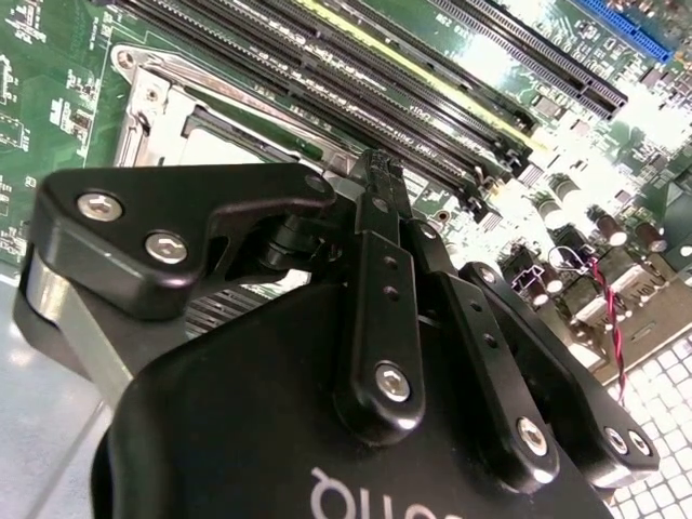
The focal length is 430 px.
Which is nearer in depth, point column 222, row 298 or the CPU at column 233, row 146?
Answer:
the CPU at column 233, row 146
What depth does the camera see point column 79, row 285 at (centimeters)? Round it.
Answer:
about 7 cm
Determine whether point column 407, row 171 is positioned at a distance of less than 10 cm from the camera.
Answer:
no
